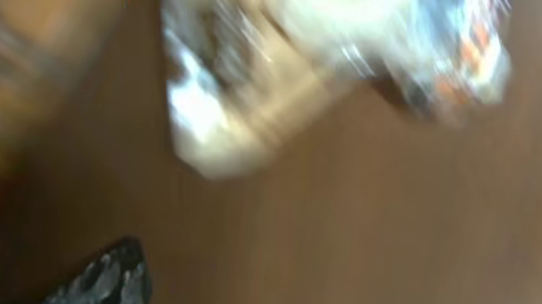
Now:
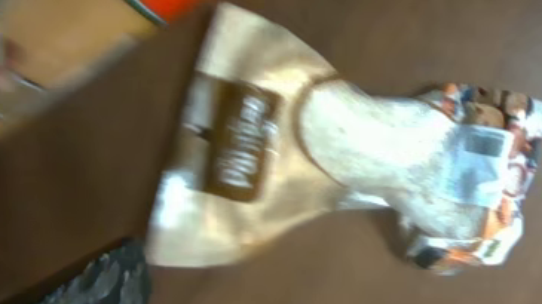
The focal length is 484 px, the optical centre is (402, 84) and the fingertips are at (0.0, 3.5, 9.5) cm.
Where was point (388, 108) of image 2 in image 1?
out of view
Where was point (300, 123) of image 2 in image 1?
[267, 3]
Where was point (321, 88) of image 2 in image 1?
out of view
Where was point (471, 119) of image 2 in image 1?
out of view
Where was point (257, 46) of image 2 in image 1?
out of view
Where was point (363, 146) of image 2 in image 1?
[330, 7]
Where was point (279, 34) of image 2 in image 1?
out of view
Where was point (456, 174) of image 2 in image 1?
[423, 9]
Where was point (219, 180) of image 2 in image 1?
[220, 80]
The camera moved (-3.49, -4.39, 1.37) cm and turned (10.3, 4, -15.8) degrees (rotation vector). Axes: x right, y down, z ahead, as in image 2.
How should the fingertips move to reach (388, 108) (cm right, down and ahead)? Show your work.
Match in image 1: out of view, so can't triangulate
Depth by eye ≈ 29.6 cm
Right of the camera = (x - centre x) · depth / focal length = (388 - 402) · 29.6 / 484 = -0.9 cm
Down from the camera = (y - centre y) · depth / focal length = (108 - 84) · 29.6 / 484 = 1.5 cm
From the fingertips = (right, down, depth) - fingertips = (-0.9, 1.5, 29.6) - (0.0, 3.5, 9.5) = (-0.9, -2.0, 20.1) cm
Would the fingertips close on that exact spot? no
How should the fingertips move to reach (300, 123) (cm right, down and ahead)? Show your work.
Match in image 1: (267, 3)
Lens distortion: small
Corrected for the turn = (267, 3) rotated by (-10.3, -4, 15.8) degrees = (249, 51)
Shift in y = 51 - 123 = -72 px
Pixels from centre = 51 - 84 = -33 px
Depth = (focal length · move down - pixels from centre · move ahead) / shift = (484 · (-4.39) - (-33) · 1.37) / (-72) = (-2124.76 - (-45.21)) / (-72) = -2079.55 / (-72) = 28.9 cm
Right of the camera = (x - centre x) · depth / focal length = (300 - 402) · 28.9 / 484 = -6.1 cm
Down from the camera = (y - centre y) · depth / focal length = (123 - 84) · 28.9 / 484 = 2.3 cm
From the fingertips = (right, down, depth) - fingertips = (-6.1, 2.3, 28.9) - (0.0, 3.5, 9.5) = (-6.1, -1.2, 19.4) cm
Would the fingertips close on that exact spot? no
